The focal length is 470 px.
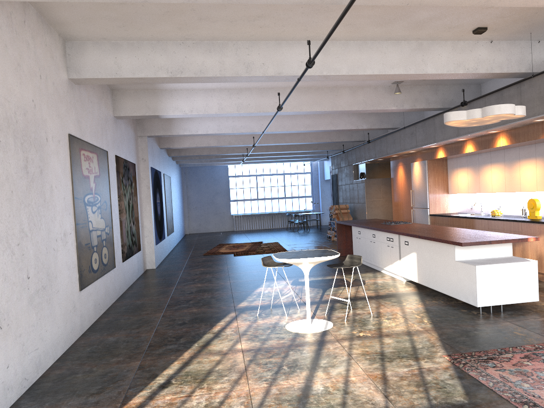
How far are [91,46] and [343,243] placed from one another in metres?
8.22

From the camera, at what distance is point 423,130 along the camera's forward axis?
36.4ft

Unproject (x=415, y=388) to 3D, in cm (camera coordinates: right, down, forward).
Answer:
(106, 149, 403)

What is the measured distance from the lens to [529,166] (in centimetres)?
904

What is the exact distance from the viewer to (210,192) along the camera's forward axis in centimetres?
2536

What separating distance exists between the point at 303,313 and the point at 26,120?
14.0 feet

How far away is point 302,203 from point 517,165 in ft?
57.0

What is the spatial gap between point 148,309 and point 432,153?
7.82 metres

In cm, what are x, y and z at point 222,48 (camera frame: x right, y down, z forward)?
(-99, -237, 671)

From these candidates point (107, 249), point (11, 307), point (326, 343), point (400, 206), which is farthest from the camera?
point (400, 206)

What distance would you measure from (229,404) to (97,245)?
4.44 metres

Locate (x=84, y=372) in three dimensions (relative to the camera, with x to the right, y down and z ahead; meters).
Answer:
(-2.14, 1.64, 4.86)

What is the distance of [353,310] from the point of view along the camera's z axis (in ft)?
22.4

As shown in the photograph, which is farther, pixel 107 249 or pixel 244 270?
pixel 244 270

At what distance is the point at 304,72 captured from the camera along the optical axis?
241 inches

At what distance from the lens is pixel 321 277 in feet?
31.8

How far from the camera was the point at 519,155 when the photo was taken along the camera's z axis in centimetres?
930

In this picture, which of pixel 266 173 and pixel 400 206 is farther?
pixel 266 173

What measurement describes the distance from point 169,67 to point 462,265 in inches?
195

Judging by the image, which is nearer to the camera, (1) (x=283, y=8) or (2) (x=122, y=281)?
(1) (x=283, y=8)

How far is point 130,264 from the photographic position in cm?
1009

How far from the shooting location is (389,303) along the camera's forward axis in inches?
282

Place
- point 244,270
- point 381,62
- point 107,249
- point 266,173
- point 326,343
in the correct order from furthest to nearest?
point 266,173 → point 244,270 → point 107,249 → point 381,62 → point 326,343
